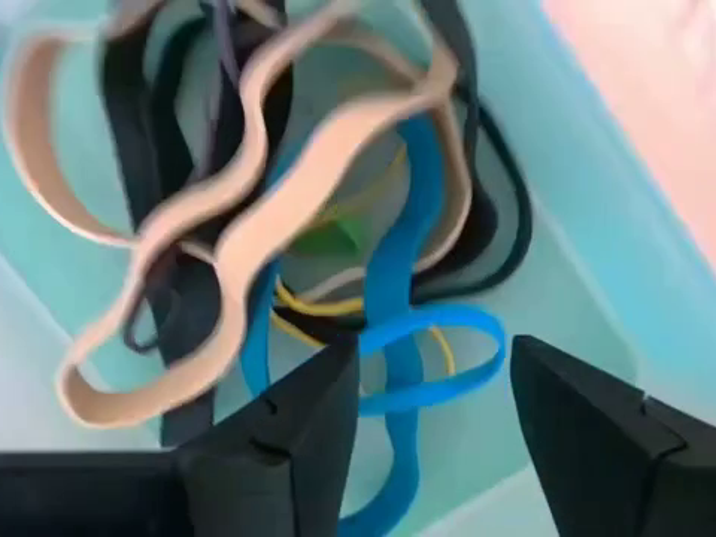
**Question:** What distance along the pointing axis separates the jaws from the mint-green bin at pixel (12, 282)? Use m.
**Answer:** about 0.07 meters

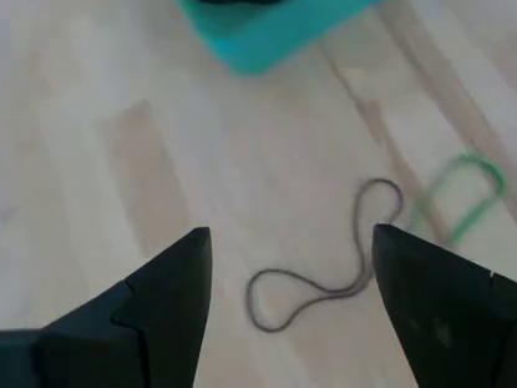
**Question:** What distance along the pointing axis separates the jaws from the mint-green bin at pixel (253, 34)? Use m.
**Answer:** about 0.18 meters

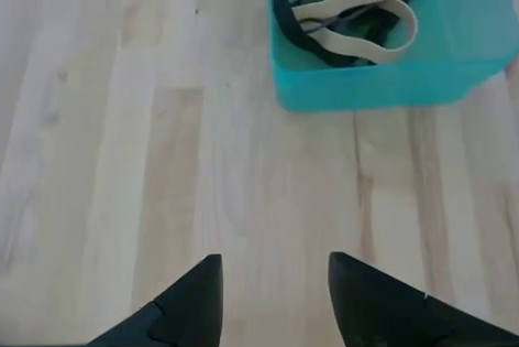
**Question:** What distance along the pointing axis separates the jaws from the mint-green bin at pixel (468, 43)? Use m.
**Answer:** about 0.25 meters

